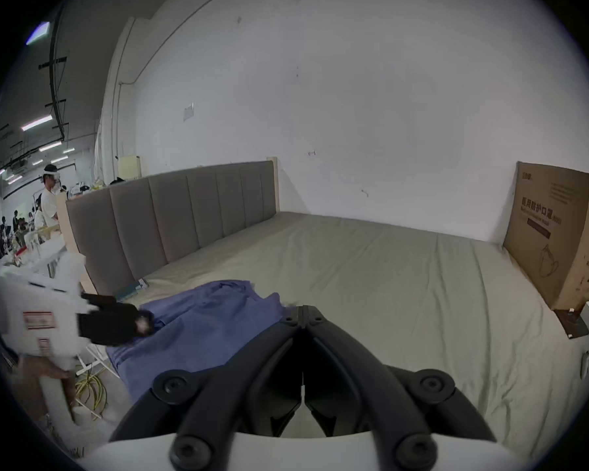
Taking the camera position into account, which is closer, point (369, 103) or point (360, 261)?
point (360, 261)

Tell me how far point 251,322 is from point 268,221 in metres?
0.763

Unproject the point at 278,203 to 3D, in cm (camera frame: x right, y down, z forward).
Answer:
(-11.1, -22.9, 130.3)

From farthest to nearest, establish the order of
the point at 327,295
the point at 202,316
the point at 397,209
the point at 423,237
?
the point at 397,209 > the point at 423,237 > the point at 327,295 > the point at 202,316

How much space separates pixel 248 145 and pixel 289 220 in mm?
688

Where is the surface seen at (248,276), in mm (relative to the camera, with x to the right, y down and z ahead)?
(-143, 128, 564)

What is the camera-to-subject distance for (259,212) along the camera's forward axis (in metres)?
1.096

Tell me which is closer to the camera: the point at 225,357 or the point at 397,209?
the point at 225,357

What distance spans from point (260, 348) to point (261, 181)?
1.089m

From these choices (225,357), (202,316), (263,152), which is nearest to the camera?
(225,357)

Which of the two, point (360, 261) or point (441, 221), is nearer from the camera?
point (360, 261)

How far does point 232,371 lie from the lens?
0.054 meters

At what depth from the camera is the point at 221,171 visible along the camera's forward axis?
31.81 inches

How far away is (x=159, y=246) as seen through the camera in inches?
23.58

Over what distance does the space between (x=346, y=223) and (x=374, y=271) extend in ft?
1.592

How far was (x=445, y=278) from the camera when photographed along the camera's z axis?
0.468 m

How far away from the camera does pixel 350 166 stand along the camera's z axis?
0.974 m

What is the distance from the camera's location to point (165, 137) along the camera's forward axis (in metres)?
1.845

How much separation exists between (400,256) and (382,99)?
2.653 ft

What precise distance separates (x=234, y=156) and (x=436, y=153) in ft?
4.572

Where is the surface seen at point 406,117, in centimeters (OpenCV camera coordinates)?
(57.1, -60.9, 71.5)

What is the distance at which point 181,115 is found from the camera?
155.4 cm

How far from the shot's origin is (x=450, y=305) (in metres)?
0.358
